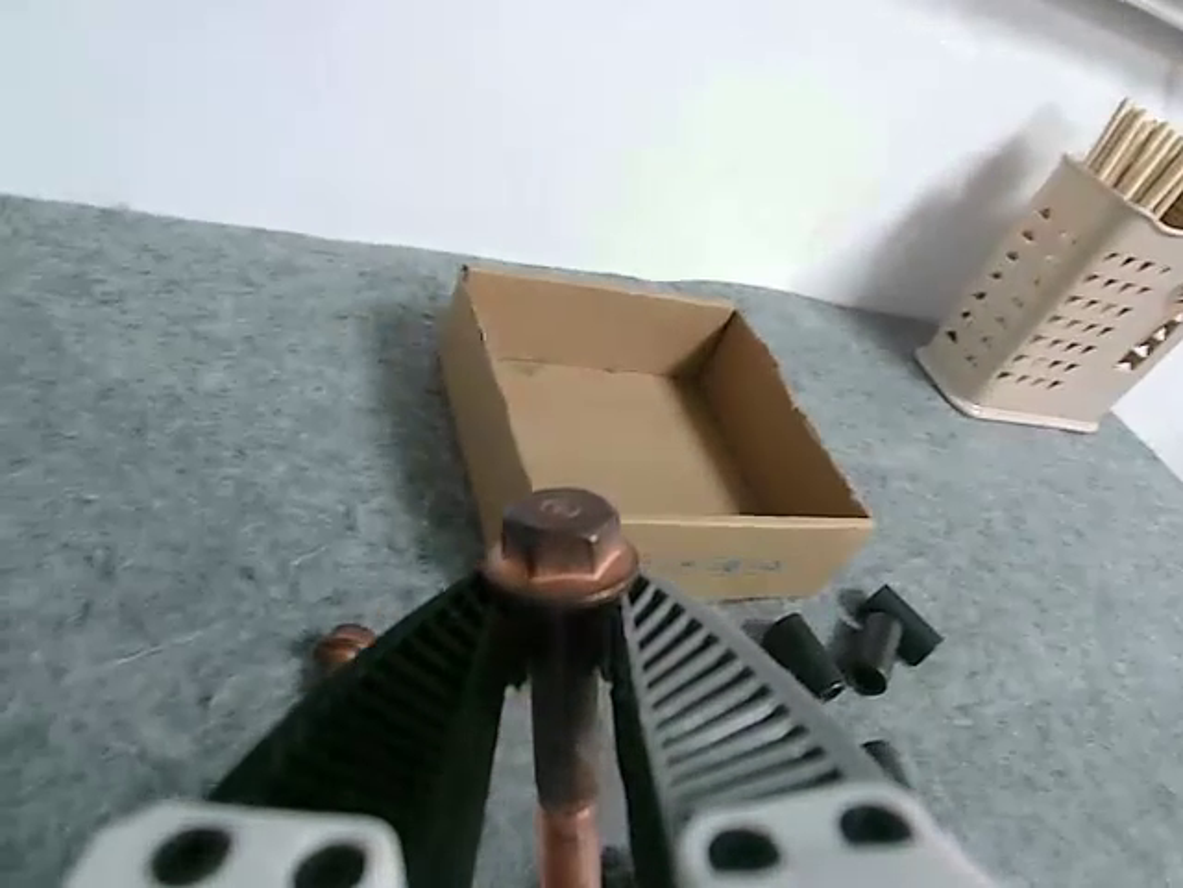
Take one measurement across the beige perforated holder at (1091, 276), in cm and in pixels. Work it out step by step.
True size ≈ 15.4 cm
Edge pixels: (994, 418), (1147, 214)
Size in the image = √((1147 − 994)² + (418 − 214)²) = 255 px
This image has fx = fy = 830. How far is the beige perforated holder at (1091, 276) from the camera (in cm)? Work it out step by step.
Depth = focal length × true size / size in the image = 830 × 15.4 / 255 = 50.1 cm
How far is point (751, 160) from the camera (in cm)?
49.5
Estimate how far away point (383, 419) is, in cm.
36.3
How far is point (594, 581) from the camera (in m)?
0.114
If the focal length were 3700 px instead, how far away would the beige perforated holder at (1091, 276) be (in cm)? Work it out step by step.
Depth = focal length × true size / size in the image = 3700 × 15.4 / 255 = 223.5 cm
